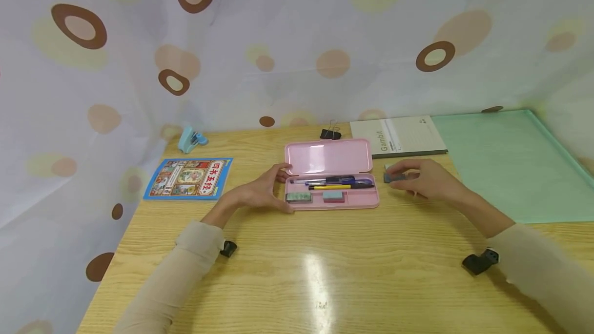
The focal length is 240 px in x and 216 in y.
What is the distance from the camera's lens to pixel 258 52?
0.512 metres

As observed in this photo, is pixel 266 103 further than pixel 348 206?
Yes

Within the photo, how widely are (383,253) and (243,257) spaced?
0.271m

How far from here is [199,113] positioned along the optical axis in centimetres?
66.1

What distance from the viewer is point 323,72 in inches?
21.73

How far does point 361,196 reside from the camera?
1.723ft

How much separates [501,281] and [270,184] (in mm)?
433

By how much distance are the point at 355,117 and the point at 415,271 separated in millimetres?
428

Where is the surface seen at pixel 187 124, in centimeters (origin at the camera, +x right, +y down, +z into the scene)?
(-31.8, -13.5, 69.1)

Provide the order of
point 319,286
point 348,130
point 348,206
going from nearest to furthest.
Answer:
point 319,286 < point 348,206 < point 348,130

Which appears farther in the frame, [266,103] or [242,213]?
[266,103]

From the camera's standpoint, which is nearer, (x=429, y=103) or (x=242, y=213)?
(x=242, y=213)

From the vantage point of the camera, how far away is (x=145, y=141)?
24.80 inches

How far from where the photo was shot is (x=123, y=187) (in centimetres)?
60.3

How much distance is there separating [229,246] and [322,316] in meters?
0.209

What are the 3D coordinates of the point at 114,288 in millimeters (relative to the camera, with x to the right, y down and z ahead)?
(-363, 267, 474)

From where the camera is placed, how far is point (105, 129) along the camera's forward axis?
20.72 inches

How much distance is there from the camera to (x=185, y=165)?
0.643 m

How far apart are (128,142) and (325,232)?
524mm

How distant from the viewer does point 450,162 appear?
55.3cm

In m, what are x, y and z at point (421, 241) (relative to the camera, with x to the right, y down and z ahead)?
(0.231, 0.154, 0.457)

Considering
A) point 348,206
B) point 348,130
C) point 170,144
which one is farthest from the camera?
point 170,144

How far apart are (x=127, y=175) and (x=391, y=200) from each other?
2.129 ft
